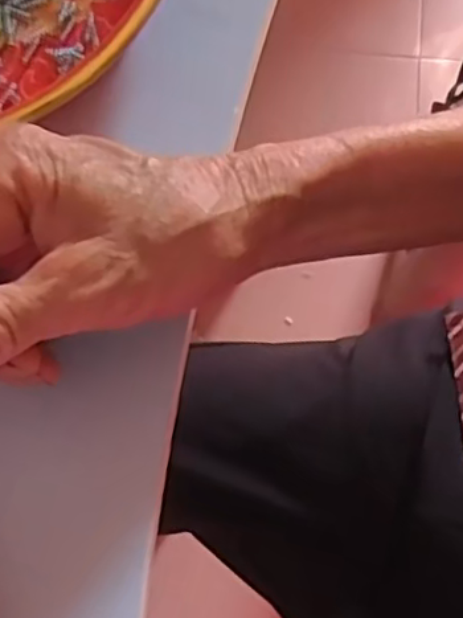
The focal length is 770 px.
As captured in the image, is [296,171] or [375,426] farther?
[375,426]

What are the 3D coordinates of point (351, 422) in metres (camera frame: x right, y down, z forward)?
(0.064, 0.061, 0.403)

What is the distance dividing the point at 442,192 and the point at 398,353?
0.572 feet

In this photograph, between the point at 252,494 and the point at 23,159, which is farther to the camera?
the point at 252,494

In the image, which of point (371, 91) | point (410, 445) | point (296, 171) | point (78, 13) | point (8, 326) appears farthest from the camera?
point (371, 91)

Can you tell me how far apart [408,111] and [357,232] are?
964 mm

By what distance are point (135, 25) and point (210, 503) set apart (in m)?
0.25

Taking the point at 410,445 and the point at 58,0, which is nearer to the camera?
the point at 58,0

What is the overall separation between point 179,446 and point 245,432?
0.04 meters

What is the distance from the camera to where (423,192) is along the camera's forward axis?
0.877 ft

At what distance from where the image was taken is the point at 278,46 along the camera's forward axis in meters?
1.15

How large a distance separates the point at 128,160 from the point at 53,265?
0.04 m

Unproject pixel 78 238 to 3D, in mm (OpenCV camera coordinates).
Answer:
(-44, -20, 223)

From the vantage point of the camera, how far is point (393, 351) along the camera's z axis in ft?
1.42

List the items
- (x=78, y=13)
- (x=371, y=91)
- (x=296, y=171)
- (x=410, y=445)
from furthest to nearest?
1. (x=371, y=91)
2. (x=410, y=445)
3. (x=78, y=13)
4. (x=296, y=171)

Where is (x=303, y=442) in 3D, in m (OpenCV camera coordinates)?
(0.038, 0.071, 0.404)

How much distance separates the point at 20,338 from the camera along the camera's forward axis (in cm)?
22.0

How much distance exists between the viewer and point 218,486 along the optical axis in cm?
41.0

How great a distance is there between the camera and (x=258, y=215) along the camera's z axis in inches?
9.39

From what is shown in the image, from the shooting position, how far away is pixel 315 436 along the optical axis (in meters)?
0.40

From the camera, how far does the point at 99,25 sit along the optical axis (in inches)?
12.24

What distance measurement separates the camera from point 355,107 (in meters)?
1.17

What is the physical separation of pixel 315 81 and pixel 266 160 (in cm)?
96.3
